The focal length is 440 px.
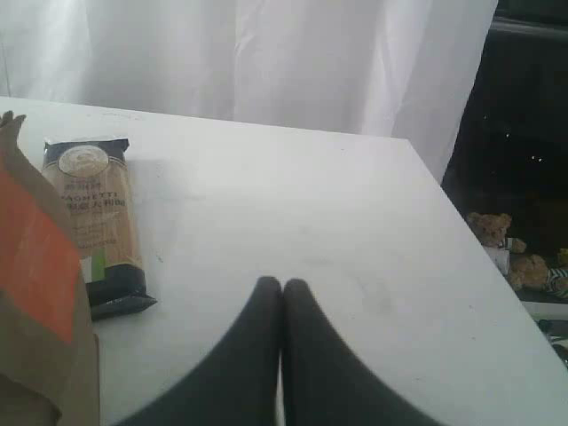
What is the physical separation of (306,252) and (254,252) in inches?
2.11

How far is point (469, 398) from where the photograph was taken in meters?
0.32

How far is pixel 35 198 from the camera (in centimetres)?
22.6

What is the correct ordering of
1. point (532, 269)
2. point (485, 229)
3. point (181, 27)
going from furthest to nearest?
point (485, 229)
point (532, 269)
point (181, 27)

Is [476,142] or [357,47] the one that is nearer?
[357,47]

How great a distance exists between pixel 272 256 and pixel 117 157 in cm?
22.9

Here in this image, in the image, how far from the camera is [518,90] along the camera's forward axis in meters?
1.53

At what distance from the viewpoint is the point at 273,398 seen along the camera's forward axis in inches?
2.67

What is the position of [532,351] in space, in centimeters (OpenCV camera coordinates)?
(20.6, 12.9, 36.5)

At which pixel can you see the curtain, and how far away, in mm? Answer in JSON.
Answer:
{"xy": [266, 53], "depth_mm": 757}

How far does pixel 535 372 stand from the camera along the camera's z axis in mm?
346

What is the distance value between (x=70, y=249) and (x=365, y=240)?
30.7 cm

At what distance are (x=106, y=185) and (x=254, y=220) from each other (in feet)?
0.52

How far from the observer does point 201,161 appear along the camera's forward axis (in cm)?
58.9

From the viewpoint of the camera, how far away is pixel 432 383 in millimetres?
324

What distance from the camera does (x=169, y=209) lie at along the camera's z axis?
1.579 feet

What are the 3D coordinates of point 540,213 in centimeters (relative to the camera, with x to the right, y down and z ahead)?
(103.1, 7.5, 176.8)

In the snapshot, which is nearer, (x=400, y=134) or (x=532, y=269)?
(x=400, y=134)
